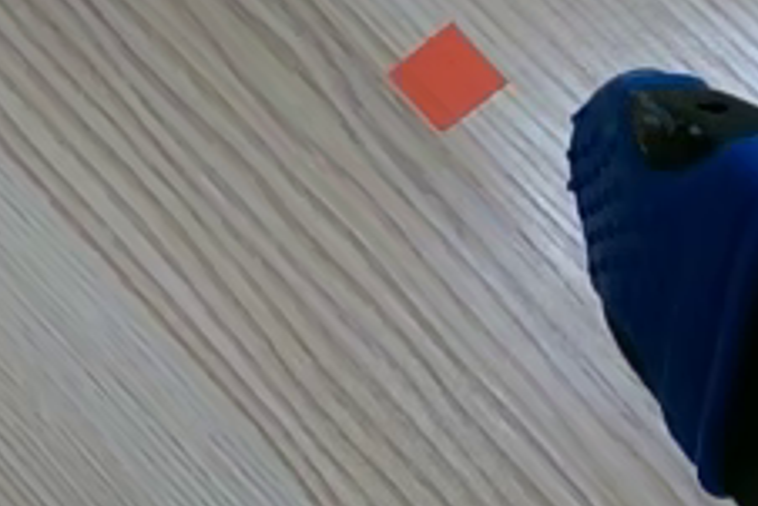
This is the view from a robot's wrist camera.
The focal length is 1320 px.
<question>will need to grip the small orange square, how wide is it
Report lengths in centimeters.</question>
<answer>2.1 cm</answer>
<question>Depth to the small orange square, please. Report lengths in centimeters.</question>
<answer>30.6 cm</answer>
